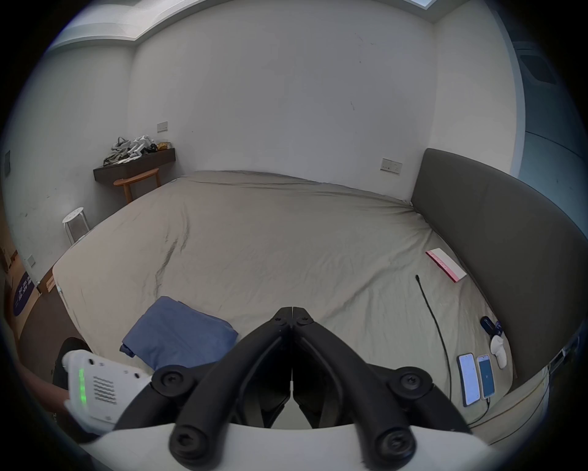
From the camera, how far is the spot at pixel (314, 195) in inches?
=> About 42.2 inches
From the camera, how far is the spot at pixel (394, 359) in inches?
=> About 11.3 inches
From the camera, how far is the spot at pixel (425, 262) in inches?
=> About 23.7 inches
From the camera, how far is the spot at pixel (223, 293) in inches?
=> About 16.3 inches
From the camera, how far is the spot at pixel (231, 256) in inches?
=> About 21.1 inches
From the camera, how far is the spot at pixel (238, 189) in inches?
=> About 40.7 inches
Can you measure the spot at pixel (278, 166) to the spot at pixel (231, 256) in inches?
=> About 40.2 inches
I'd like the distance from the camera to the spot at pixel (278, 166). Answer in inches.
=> About 52.5 inches
